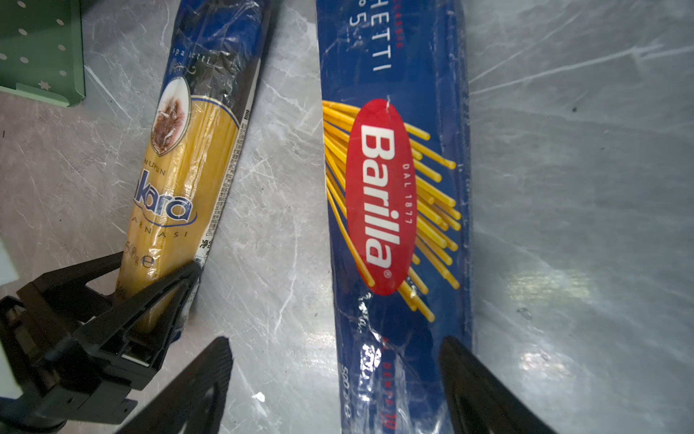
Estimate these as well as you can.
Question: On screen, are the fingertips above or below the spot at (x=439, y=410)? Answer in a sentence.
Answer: In the image, the fingertips are above the spot at (x=439, y=410).

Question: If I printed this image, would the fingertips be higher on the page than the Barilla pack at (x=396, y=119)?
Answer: No.

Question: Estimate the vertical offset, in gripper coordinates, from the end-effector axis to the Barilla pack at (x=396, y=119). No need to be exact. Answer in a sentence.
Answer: It's 7 cm up.

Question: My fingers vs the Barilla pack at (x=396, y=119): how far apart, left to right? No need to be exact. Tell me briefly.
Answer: From here, 3 cm right.

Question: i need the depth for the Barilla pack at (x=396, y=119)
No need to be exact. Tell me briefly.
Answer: Roughly 11 cm from the viewpoint.

